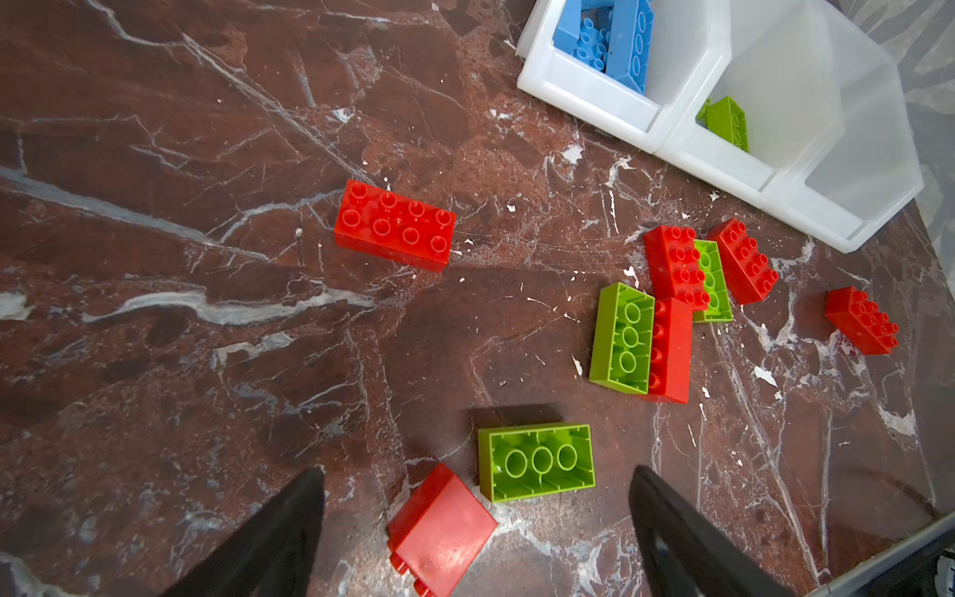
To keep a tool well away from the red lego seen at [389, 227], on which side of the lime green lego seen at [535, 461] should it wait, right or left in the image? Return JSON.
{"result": "right"}

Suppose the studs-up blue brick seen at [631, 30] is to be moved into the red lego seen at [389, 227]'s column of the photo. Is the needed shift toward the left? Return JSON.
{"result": "yes"}

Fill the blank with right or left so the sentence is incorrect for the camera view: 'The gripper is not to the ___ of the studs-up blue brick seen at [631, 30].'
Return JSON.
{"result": "left"}

